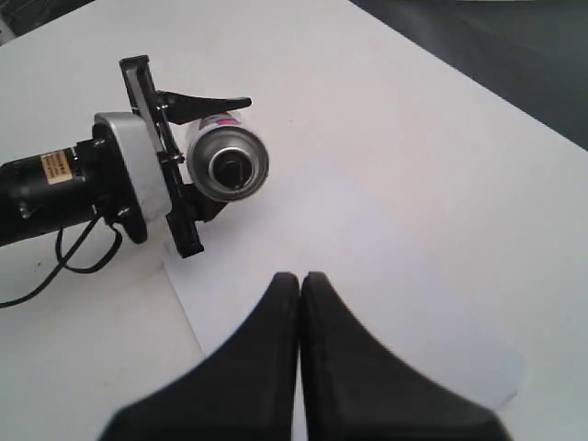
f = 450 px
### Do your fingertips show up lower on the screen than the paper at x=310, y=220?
yes

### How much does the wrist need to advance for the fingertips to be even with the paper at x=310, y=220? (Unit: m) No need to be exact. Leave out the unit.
0.35

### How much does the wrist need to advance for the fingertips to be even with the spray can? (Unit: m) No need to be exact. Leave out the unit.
0.22

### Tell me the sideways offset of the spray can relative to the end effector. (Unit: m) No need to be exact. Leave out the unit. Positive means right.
-0.05

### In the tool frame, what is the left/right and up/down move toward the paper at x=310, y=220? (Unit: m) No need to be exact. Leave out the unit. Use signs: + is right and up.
0.02, -0.11

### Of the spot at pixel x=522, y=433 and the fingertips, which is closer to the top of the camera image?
the fingertips

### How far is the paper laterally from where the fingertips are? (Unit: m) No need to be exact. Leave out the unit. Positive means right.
0.02

